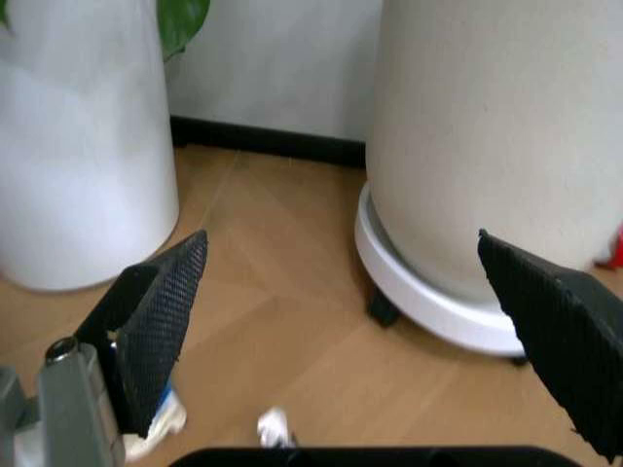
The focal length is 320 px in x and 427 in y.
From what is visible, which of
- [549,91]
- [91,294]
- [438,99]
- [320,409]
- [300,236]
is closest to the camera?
[549,91]

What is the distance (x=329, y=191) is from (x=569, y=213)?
1.772 ft

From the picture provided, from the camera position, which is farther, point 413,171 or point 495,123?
point 413,171

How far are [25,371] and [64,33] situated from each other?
0.372 meters

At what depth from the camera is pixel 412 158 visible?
1.435 ft

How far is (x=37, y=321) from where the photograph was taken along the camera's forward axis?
0.520 metres

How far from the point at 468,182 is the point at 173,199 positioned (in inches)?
22.67

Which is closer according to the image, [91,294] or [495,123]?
[495,123]

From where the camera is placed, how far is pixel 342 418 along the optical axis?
45.4 cm

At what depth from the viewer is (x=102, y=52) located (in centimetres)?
45.2

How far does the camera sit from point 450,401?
48.2 cm

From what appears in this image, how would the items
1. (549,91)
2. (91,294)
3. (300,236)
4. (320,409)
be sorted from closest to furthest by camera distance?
(549,91) < (320,409) < (91,294) < (300,236)

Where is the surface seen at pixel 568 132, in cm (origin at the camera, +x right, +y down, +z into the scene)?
(28.0, -8.3, 32.9)

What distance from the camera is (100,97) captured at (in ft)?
1.543

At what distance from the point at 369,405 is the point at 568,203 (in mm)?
326

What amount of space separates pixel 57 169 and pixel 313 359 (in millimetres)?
462

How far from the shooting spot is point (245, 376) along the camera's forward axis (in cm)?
48.6

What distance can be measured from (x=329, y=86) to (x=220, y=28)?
32.0cm

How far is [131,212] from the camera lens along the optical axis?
1.890ft

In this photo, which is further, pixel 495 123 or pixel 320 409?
pixel 320 409

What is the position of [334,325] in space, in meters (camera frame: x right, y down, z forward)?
(0.047, 0.121, 0.559)

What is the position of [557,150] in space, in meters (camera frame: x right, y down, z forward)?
(0.274, -0.070, 0.338)

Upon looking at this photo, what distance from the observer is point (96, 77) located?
45.6 centimetres
